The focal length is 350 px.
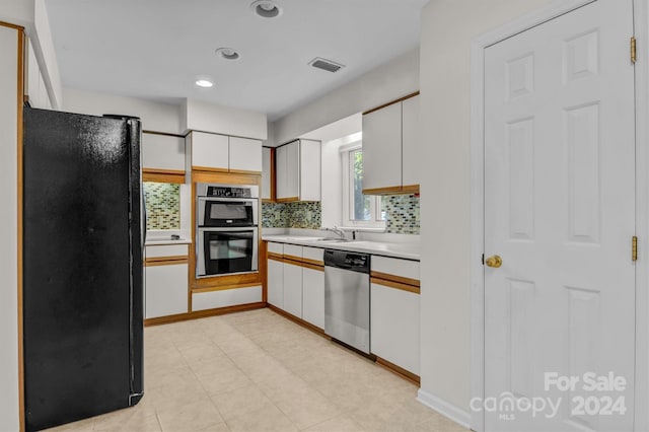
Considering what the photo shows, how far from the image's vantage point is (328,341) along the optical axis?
10.7 ft

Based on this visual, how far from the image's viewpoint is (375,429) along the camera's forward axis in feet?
6.22

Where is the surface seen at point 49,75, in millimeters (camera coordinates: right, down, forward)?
(-1974, -1007, 2527)

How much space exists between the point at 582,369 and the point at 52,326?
2631 mm

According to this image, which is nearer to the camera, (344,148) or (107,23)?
(107,23)

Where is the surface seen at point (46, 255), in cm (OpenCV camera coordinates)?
(-152, 21, 192)

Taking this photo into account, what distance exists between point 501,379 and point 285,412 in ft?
3.96

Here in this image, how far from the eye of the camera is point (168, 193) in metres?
4.36

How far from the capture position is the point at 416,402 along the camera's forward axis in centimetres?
218

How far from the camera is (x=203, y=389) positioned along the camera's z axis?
2348 millimetres

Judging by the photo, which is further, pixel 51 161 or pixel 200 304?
pixel 200 304

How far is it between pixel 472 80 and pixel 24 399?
9.53 feet

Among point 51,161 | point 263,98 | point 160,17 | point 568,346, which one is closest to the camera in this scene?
point 568,346

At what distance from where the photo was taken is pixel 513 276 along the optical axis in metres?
1.72

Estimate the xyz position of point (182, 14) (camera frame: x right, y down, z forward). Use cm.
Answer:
(-93, -132, 231)

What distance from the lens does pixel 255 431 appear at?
1.89m

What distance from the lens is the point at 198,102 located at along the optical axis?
4.04 meters

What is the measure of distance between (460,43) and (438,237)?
1104 millimetres

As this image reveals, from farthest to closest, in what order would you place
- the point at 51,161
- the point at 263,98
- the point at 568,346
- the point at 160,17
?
the point at 263,98
the point at 160,17
the point at 51,161
the point at 568,346

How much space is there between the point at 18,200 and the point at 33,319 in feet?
2.10

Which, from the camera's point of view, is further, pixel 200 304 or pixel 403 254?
pixel 200 304

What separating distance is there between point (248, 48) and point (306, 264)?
2.06 metres

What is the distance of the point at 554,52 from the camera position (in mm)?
1556
